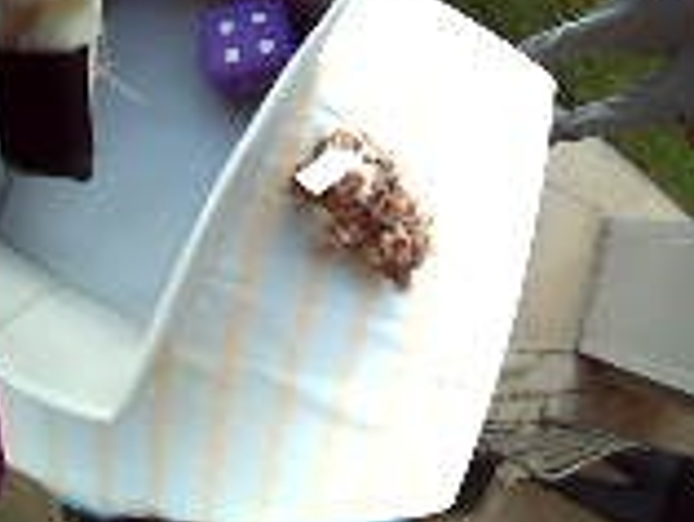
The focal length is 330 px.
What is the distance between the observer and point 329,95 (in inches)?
12.55

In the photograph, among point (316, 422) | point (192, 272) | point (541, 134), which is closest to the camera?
point (192, 272)

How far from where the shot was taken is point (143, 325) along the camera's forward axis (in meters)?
0.297

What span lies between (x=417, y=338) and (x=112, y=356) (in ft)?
1.013

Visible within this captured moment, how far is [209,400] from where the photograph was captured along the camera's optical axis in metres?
0.333

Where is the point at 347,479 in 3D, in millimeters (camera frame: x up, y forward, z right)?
(-281, 396, -8)

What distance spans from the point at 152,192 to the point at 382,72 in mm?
265

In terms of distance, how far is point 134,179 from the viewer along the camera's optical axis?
0.276 meters

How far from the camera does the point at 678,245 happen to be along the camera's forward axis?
1.111 metres

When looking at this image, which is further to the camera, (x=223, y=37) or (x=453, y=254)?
(x=453, y=254)

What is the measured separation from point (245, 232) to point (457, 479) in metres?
0.466

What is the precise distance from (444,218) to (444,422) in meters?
0.273

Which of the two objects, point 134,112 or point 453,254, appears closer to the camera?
point 134,112

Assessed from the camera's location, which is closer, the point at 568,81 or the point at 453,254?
the point at 453,254

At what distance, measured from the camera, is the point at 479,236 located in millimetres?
398

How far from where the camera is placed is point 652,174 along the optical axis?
1.548 meters

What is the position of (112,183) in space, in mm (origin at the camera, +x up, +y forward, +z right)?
(62, 271, -218)

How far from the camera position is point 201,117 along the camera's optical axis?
28.2cm

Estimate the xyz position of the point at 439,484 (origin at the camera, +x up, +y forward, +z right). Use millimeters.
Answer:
(-339, 444, 125)

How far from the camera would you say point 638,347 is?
124.0cm

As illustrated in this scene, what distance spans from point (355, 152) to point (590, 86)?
1.834 meters

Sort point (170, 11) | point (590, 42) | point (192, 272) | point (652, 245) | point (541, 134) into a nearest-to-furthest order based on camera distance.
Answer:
point (192, 272) → point (170, 11) → point (541, 134) → point (590, 42) → point (652, 245)

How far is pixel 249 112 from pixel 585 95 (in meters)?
1.801
